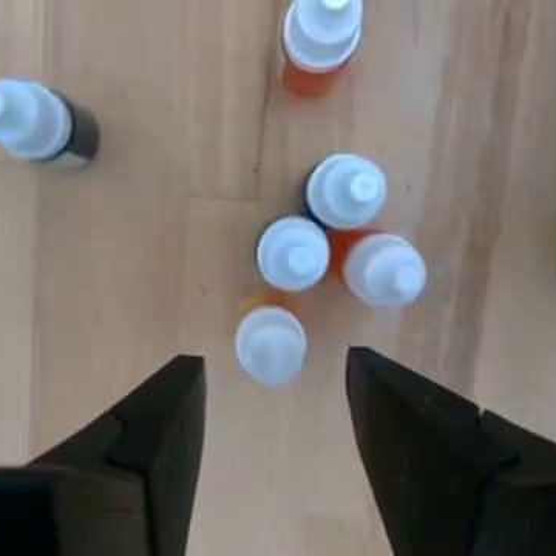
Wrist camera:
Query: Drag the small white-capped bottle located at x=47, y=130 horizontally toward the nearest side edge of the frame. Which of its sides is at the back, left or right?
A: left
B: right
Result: B
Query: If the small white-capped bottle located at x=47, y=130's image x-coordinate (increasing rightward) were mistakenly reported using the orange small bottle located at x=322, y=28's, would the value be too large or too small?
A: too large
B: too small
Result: A
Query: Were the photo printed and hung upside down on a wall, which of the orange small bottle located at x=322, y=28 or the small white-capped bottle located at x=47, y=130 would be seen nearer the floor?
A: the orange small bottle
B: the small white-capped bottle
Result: A
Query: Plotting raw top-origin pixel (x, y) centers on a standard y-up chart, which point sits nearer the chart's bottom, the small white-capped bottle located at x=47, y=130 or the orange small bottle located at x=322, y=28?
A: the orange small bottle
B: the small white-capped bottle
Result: A
